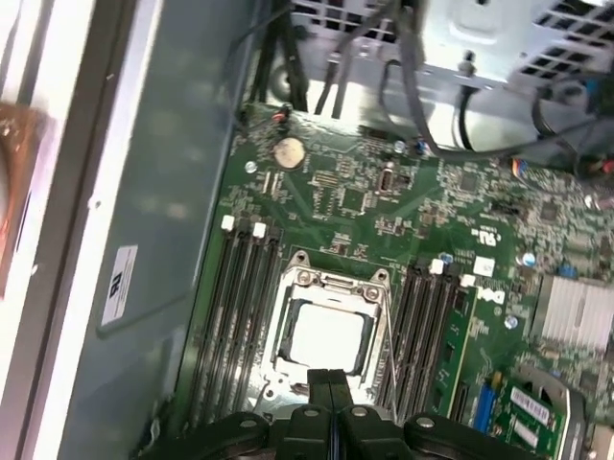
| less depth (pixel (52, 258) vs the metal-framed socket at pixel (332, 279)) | Pixel (52, 258) |
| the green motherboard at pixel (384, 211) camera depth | 25.7 cm |
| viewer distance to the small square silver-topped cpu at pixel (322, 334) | 24.7 cm |
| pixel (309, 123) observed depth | 25.7 cm |
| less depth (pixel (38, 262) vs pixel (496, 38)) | Pixel (38, 262) |
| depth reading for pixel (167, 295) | 20.5 cm |
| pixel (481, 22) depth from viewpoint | 17.5 cm |
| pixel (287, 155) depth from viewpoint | 25.1 cm |
